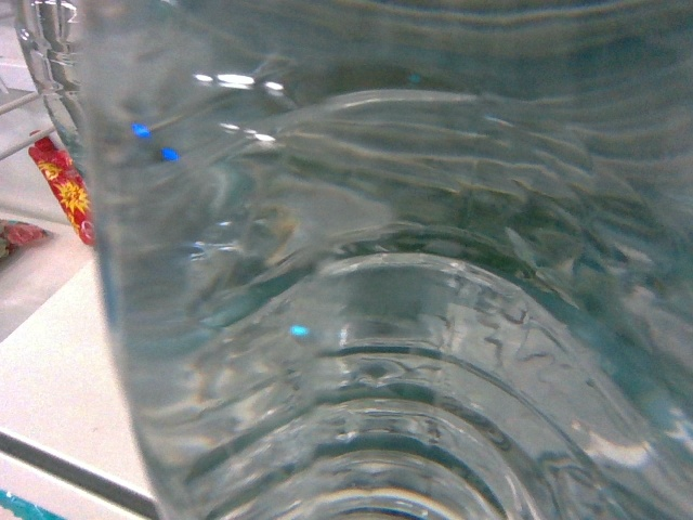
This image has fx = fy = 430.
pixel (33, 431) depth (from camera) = 20.7 centimetres
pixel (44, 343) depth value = 24.4 centimetres
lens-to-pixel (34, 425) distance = 20.9 centimetres
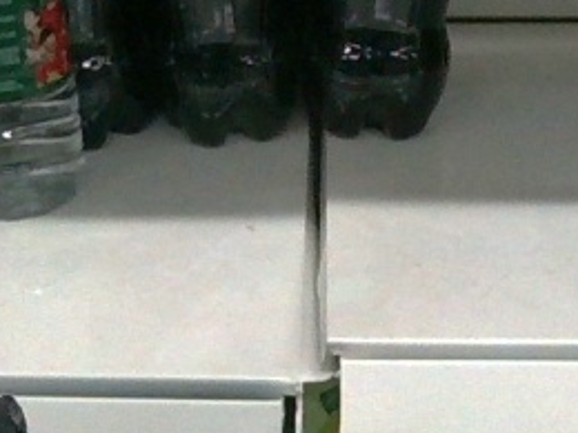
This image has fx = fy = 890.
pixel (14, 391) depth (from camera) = 33.3 centimetres
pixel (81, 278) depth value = 38.3 centimetres
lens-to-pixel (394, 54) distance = 44.8 centimetres
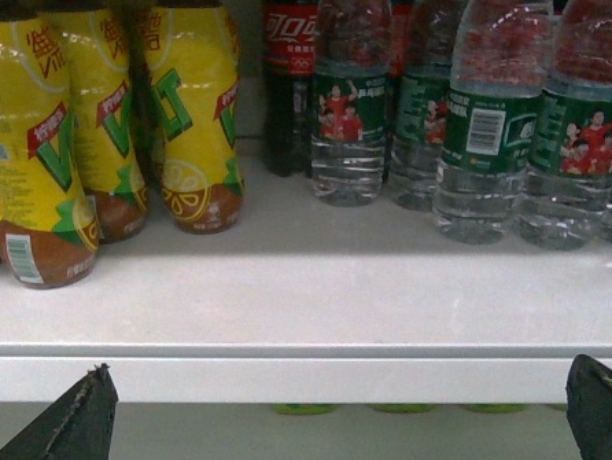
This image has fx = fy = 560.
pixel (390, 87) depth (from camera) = 47.6 centimetres
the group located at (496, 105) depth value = 39.1 centimetres
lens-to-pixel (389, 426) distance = 59.1 centimetres
